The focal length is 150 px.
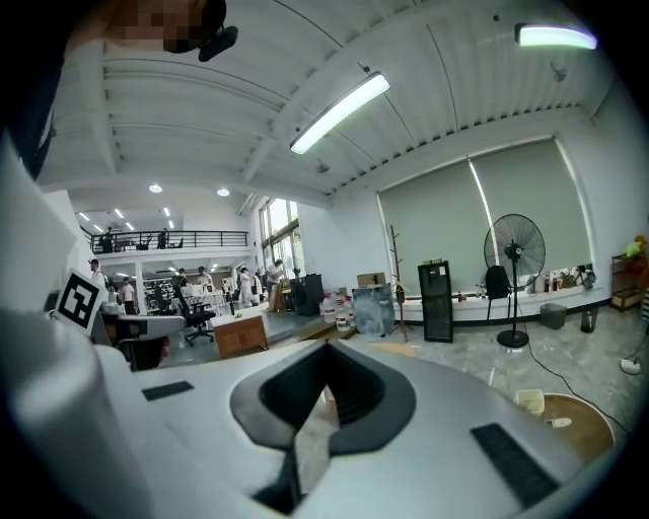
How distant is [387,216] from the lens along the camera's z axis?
2.77m

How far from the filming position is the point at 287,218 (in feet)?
17.60

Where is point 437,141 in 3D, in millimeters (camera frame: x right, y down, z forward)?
(1751, -1937, 1702)

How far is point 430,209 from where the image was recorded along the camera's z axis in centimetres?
221.8

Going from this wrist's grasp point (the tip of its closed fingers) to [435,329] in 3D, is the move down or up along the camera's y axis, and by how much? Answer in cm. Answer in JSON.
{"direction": "down", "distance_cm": 82.5}

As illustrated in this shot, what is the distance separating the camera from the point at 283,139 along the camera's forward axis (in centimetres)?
160.0

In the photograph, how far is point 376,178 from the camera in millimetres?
2546

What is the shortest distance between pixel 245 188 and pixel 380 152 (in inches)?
88.84

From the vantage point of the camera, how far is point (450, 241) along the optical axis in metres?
2.05

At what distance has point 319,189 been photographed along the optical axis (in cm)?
313.4

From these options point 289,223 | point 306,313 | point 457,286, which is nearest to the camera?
point 457,286

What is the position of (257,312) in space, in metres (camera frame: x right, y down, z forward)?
(-0.928, 0.651, 1.904)

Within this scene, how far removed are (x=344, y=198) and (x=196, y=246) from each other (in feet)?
21.66

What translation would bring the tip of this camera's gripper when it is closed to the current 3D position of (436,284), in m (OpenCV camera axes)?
(1.401, 0.201, 1.581)

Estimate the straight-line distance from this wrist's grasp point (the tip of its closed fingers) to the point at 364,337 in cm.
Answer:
262.5

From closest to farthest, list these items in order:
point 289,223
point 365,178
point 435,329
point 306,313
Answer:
point 435,329
point 365,178
point 306,313
point 289,223

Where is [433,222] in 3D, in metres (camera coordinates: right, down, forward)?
(1.792, -0.700, 2.211)

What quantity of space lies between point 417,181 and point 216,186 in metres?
3.30

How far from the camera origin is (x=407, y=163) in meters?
2.12

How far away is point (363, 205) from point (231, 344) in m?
3.16

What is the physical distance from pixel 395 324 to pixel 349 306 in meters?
0.95

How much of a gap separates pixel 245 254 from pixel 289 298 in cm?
445.2

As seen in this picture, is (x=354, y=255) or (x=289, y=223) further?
(x=289, y=223)

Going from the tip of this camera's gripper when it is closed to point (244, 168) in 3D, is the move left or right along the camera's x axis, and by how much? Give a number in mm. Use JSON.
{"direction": "left", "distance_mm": 1234}

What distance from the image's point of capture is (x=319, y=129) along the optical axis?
4.060ft

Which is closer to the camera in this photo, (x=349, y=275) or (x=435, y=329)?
(x=435, y=329)
